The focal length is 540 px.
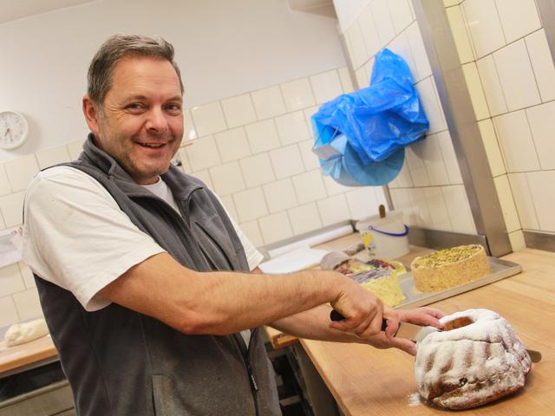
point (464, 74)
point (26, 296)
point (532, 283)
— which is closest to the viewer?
point (532, 283)

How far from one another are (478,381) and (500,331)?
0.36 feet

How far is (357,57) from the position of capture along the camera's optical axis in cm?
278

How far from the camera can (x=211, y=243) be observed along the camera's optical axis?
53.6 inches

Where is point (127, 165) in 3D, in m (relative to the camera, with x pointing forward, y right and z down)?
(1.26, -0.35, -0.10)

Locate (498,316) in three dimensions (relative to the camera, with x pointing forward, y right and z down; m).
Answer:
(1.08, 0.45, 0.22)

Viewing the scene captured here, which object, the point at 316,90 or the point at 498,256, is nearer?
the point at 498,256

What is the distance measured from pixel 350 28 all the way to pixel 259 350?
1.91m

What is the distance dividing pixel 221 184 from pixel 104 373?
2.56 m

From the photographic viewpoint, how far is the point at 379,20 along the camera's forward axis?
7.77 ft

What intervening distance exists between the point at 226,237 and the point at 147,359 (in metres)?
0.43

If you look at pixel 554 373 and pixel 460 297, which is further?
pixel 460 297

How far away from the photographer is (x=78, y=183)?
1.06 metres

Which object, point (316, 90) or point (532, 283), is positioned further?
point (316, 90)

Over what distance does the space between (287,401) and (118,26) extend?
103 inches

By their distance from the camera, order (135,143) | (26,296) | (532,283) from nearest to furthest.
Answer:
(135,143)
(532,283)
(26,296)

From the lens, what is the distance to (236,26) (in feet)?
11.9

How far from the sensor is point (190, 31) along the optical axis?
3609mm

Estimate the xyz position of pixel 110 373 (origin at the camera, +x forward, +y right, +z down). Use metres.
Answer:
(1.11, -0.34, 0.34)

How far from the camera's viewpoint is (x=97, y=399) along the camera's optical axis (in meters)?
1.13

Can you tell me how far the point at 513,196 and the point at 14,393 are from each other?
8.45ft

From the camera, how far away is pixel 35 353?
2.63m

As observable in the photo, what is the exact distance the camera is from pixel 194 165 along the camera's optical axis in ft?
11.8
